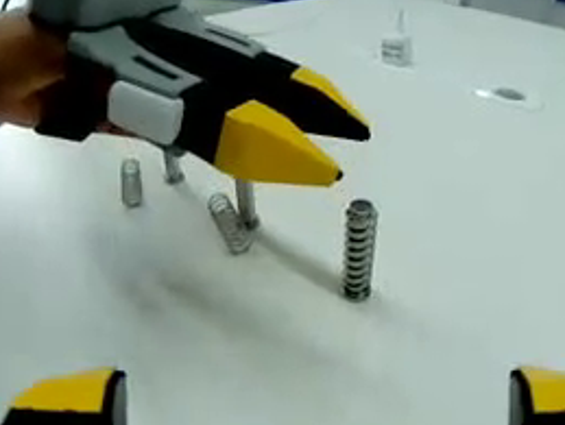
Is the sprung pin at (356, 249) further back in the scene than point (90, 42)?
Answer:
yes
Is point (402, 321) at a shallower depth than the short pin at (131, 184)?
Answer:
yes
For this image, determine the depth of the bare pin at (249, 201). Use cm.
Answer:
The bare pin at (249, 201) sits about 29.3 centimetres away.
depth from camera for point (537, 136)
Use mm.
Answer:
About 395 millimetres from the camera.
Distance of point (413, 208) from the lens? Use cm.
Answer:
31.1 centimetres or so.
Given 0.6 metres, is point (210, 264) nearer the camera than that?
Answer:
yes
